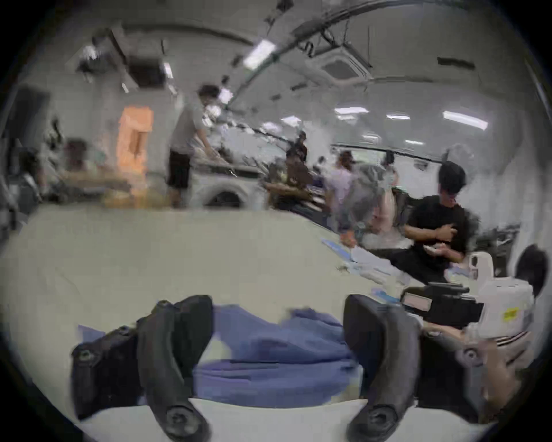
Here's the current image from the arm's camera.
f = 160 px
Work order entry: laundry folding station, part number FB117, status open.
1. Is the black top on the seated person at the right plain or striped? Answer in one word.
Plain
2. Which of these two is further from the camera: the surface at (177, 260), the crumpled blue shirt located at (277, 350)? Answer in a sentence.
Out of the surface at (177, 260) and the crumpled blue shirt located at (277, 350), the one further from the camera is the surface at (177, 260).
3. Seen from the camera, which is farther off, the surface at (328, 256) or the surface at (216, 161)? Answer in a sentence.
Between the surface at (328, 256) and the surface at (216, 161), the object deeper in the scene is the surface at (216, 161).
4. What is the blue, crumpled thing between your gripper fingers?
It is a piece of blue fabric, probably a garment.
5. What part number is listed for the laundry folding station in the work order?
Part number FB117
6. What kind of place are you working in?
You are in a busy indoor workspace with several people and ceiling lights.
